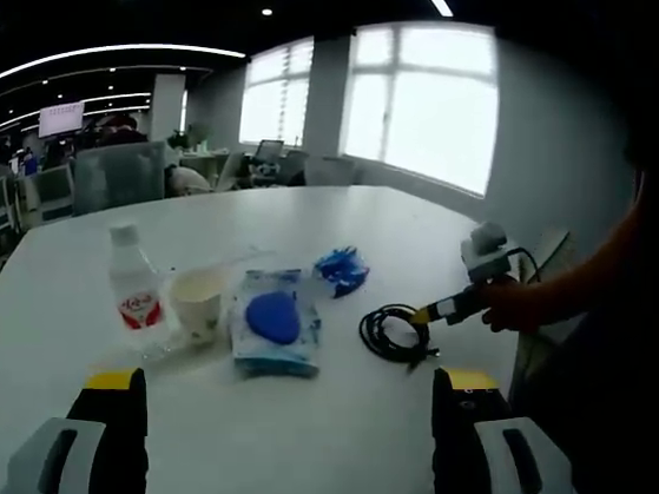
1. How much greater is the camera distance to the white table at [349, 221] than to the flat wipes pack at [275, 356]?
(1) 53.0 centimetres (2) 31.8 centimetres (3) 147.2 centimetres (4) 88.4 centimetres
1
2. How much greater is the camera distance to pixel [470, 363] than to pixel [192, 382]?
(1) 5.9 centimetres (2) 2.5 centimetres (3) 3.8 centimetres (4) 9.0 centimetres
4
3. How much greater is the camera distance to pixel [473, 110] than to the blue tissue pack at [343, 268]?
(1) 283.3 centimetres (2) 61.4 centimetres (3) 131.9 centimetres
3
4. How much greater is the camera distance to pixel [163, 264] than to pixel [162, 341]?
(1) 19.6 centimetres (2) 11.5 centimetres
1
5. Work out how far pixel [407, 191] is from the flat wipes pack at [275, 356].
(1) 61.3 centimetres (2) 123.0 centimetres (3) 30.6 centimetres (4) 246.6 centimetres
4
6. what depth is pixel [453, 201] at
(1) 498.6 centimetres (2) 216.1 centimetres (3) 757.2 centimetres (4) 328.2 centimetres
2
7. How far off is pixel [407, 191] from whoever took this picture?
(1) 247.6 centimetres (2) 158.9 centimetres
1
